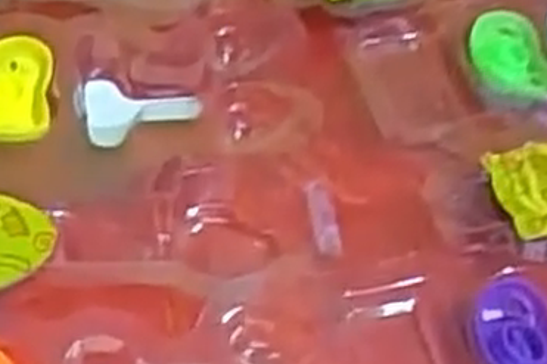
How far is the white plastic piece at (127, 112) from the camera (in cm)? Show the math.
Edges: (78, 90), (201, 113)
Actual size: about 4.7 cm
Size in pixels = sqrt((201 - 78)^2 + (113 - 90)^2) = 125 px
Focal length: about 1070 px
Depth = focal length * actual size / size in pixels = 1070 * 4.7 / 125 = 40.2 cm
